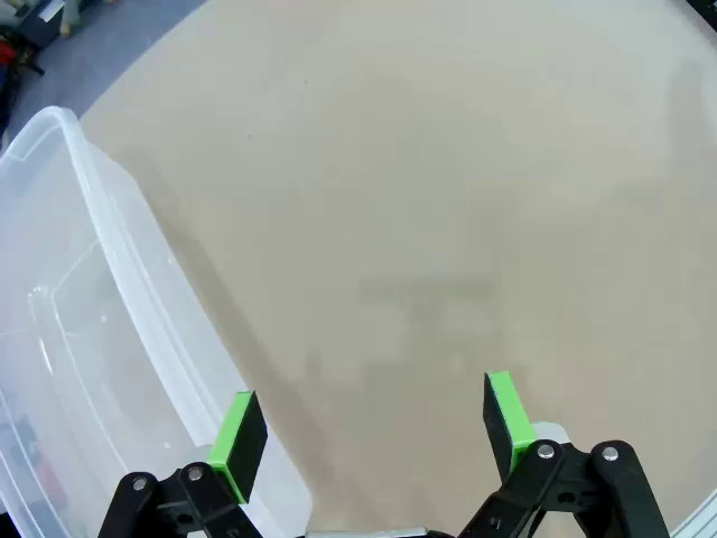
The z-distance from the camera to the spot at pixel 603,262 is 8.9 in.
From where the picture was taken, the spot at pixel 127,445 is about 10.6 in away.
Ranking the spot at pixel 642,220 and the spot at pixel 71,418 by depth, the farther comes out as the spot at pixel 71,418.
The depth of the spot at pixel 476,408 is 9.1 in.
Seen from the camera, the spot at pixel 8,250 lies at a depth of 10.6 in.
